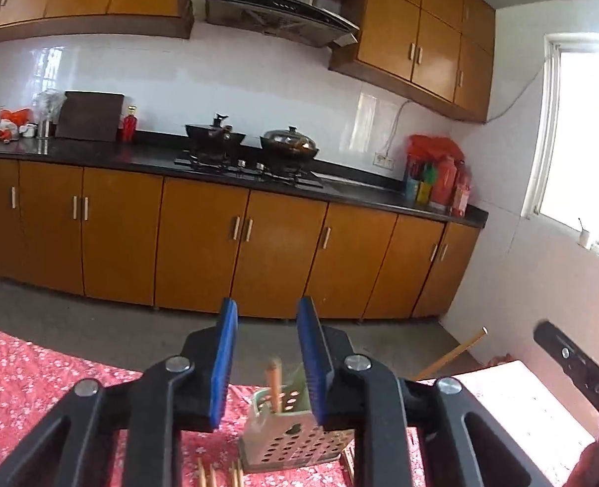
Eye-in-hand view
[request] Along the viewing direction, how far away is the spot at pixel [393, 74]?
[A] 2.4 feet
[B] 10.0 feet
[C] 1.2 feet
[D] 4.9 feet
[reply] [D] 4.9 feet
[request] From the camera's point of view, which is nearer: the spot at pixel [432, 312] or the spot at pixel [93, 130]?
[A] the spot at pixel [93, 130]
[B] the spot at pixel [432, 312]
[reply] [A] the spot at pixel [93, 130]
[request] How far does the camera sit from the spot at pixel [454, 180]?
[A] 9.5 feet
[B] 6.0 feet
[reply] [B] 6.0 feet
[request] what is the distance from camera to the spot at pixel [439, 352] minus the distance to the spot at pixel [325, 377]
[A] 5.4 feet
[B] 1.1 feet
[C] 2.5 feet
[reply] [A] 5.4 feet
